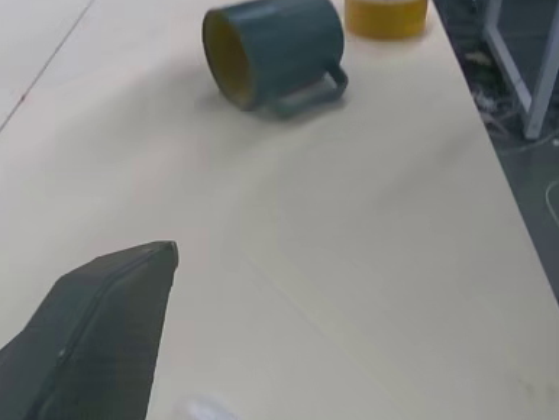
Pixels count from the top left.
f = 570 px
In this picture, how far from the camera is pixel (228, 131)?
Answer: 49.3cm.
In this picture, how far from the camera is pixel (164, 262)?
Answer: 9.9cm.
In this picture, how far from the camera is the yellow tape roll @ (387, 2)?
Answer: 57.0cm.
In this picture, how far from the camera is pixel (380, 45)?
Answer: 59.3cm.
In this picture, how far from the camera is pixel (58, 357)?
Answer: 6.5cm.
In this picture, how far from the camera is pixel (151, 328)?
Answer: 9.0cm.
